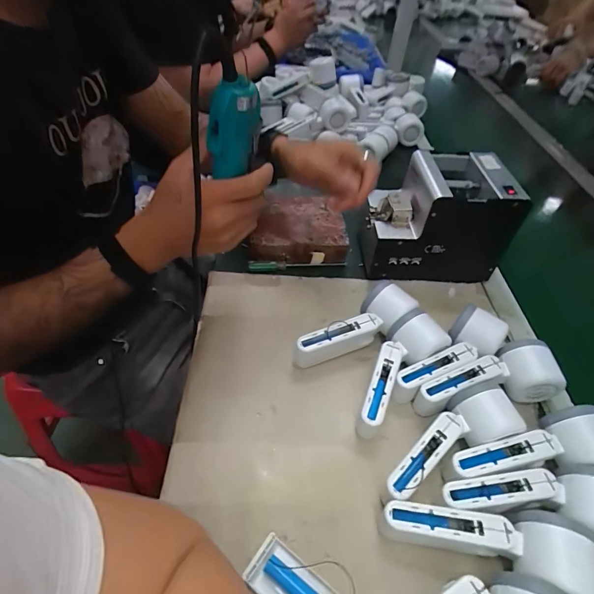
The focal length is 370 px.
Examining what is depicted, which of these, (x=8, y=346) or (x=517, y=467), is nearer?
(x=517, y=467)

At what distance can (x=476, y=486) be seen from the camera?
1.091 feet

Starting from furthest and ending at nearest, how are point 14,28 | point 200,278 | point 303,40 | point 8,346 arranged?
1. point 303,40
2. point 200,278
3. point 8,346
4. point 14,28

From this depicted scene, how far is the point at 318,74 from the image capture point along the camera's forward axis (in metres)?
0.83

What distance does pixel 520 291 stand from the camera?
127.7 cm

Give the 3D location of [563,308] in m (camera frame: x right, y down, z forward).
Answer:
(0.886, 0.038, 1.239)

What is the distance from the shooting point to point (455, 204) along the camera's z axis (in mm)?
458

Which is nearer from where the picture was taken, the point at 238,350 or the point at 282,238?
the point at 238,350

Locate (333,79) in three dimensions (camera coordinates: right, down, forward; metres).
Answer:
(0.083, -0.493, 0.846)

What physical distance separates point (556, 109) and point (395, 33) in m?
0.58

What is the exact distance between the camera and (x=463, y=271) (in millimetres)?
532

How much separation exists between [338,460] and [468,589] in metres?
0.14

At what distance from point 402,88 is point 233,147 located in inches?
29.19

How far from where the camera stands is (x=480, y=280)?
55.0 cm

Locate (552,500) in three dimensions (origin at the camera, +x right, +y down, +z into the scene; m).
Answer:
(0.229, 0.182, 0.333)

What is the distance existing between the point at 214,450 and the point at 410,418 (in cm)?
21.4

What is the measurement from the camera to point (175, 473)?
35.3 centimetres

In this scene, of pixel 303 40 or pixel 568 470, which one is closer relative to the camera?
pixel 568 470

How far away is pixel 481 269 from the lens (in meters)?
0.53

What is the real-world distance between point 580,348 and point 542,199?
51.2 centimetres

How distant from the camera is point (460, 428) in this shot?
1.197 feet

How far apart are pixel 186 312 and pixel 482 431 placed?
0.48m

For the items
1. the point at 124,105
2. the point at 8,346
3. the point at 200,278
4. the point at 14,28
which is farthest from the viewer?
the point at 200,278
